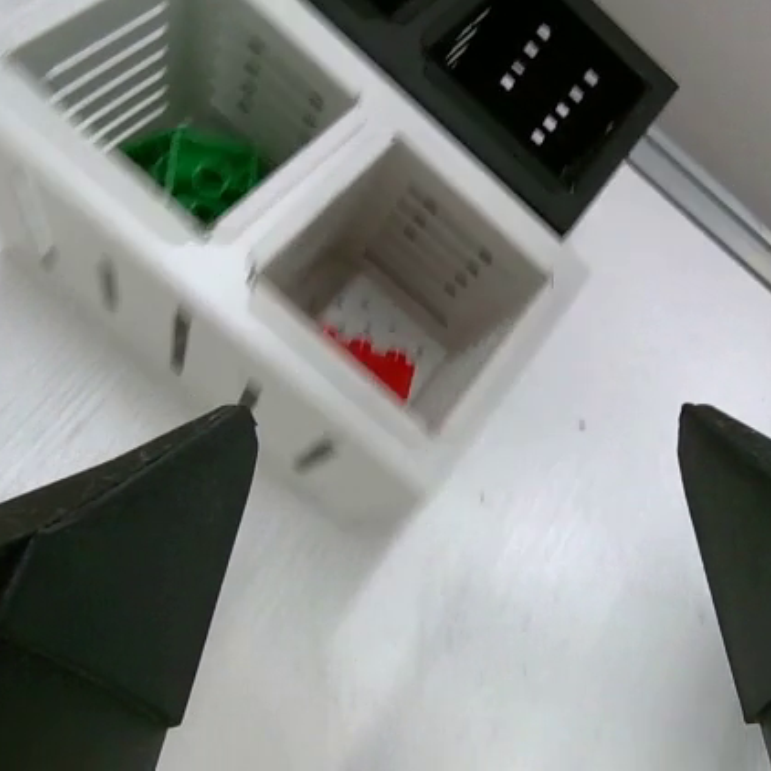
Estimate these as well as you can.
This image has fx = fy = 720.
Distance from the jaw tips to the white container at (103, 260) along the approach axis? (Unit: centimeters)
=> approximately 8.3 cm
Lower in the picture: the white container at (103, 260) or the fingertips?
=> the fingertips
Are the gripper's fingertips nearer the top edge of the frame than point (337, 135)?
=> nope
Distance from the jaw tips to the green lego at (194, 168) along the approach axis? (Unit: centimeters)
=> approximately 14.9 cm
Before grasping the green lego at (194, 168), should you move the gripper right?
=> nope
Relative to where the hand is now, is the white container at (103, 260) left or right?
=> left
